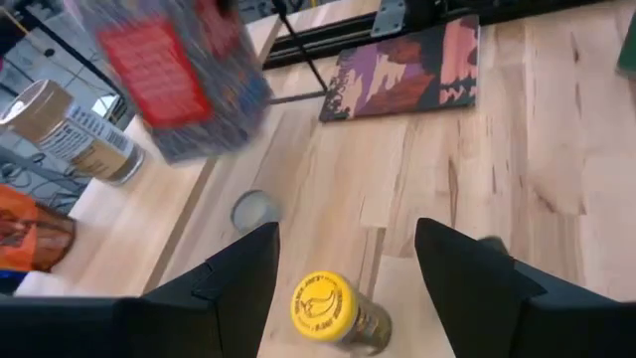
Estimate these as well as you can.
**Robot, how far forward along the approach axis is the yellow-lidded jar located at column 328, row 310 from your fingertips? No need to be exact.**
8 cm or so.

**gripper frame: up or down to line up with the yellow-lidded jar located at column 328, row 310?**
You'd move down.

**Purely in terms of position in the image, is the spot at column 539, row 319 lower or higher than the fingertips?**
The spot at column 539, row 319 is lower in the image.

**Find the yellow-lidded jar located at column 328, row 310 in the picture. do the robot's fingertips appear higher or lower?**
The robot's fingertips are higher in the picture.

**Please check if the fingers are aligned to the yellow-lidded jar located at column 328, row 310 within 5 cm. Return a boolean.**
false

